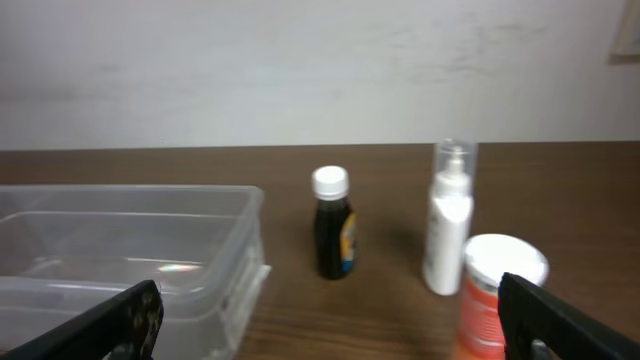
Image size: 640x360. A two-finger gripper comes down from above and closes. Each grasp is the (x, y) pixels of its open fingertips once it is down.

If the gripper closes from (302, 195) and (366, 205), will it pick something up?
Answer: Yes

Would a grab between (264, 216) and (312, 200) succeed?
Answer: No

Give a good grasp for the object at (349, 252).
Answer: [[305, 206], [359, 202]]

